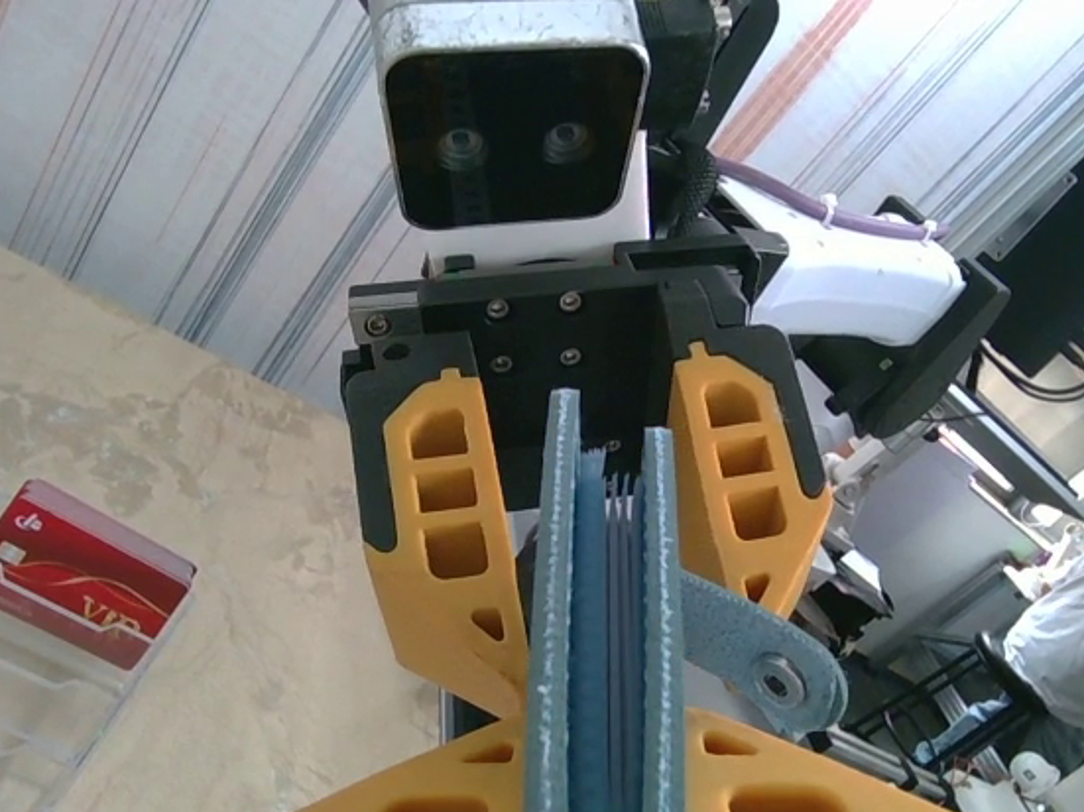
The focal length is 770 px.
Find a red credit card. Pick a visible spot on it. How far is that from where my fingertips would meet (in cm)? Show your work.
Where the fingertips would meet: at (604, 746), depth: about 9.4 cm
Red credit card: at (52, 555), depth: about 36.2 cm
Ahead = object depth - fingertip depth = 36.2 - 9.4 = 26.8 cm
Right of the fingertips: about -26.1 cm
Down from the fingertips: about 0.8 cm
Straight-line distance = sqrt(ahead^2 + right^2 + down^2) = sqrt(26.8^2 + (-26.1)^2 + 0.8^2) = 37.4 cm
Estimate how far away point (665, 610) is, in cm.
6.9
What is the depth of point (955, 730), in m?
2.67
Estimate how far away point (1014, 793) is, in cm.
97.9
